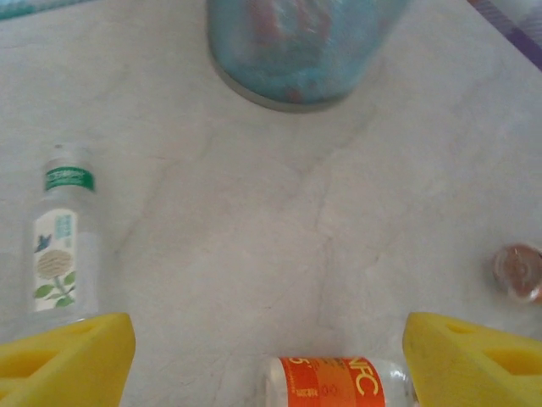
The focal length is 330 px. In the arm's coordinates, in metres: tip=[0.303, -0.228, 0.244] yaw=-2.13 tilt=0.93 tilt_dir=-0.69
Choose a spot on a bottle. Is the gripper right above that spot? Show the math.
Bottle: at (63, 262)
Going straight down, the gripper lands at: (224, 357)
Offset right in the picture ~ -0.126 m
Offset up in the picture ~ 0.062 m
Picture right, in the arm's axes = (cos(yaw), sin(yaw)) = (cos(-2.13), sin(-2.13)) = (-0.531, -0.848)
Picture up, in the arm's axes = (-sin(yaw), cos(yaw)) = (0.848, -0.531)
Move = offset right * picture right + offset up * picture up = -0.126 * (-0.531, -0.848) + 0.062 * (0.848, -0.531) = (0.119, 0.074) m
Target = tip + move = (0.303, -0.228) + (0.119, 0.074) = (0.422, -0.154) m
Distance to move = sqrt(0.119**2 + 0.074**2) = 0.140 m
Lined up (within 0.02 m)? 0.140 >= 0.02, so no
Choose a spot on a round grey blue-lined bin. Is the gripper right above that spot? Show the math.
Round grey blue-lined bin: at (292, 55)
Going straight down, the gripper lands at: (224, 357)
Offset right in the picture ~ 0.049 m
Offset up in the picture ~ 0.274 m
Picture right, in the arm's axes = (cos(yaw), sin(yaw)) = (cos(-2.13), sin(-2.13)) = (-0.531, -0.848)
Picture up, in the arm's axes = (-sin(yaw), cos(yaw)) = (0.848, -0.531)
Move = offset right * picture right + offset up * picture up = 0.049 * (-0.531, -0.848) + 0.274 * (0.848, -0.531) = (0.206, -0.187) m
Target = tip + move = (0.303, -0.228) + (0.206, -0.187) = (0.509, -0.415) m
Distance to move = sqrt(0.206**2 + (-0.187)**2) = 0.278 m
Lined up (within 0.02 m)? 0.278 >= 0.02, so no
